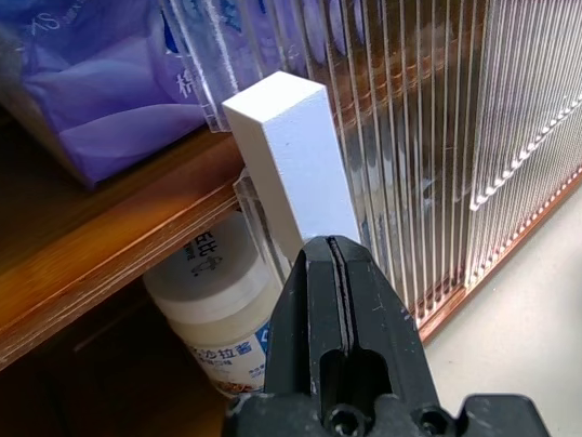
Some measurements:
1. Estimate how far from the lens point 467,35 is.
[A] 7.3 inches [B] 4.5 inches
[A]
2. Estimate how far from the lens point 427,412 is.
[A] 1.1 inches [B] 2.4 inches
[B]
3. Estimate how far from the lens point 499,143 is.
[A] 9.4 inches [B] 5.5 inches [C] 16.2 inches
[A]
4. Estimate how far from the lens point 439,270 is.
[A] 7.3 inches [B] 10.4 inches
[B]
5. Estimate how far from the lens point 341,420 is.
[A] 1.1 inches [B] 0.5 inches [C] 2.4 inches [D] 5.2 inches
[C]
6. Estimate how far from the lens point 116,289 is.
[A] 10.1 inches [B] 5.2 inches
[B]
